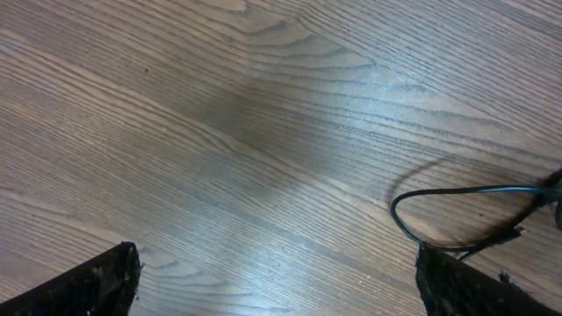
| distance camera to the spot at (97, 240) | 331 mm |
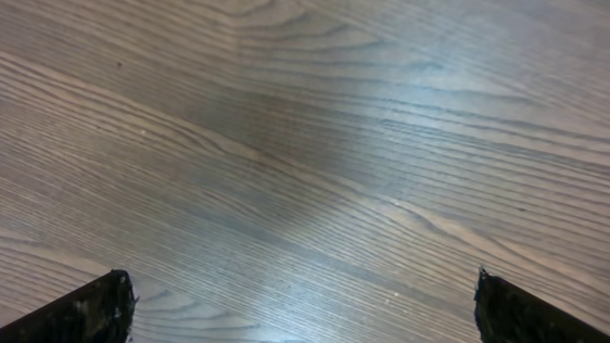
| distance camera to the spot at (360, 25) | 285 mm |
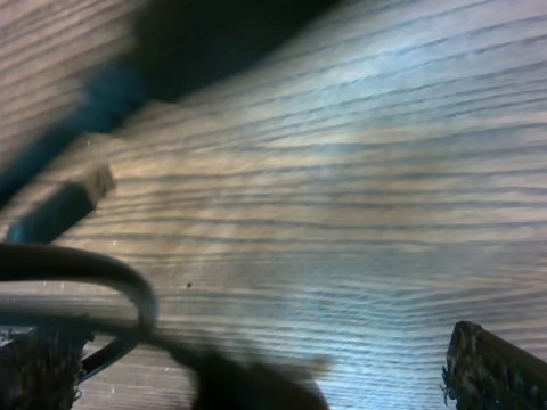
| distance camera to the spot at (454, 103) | 150 mm |
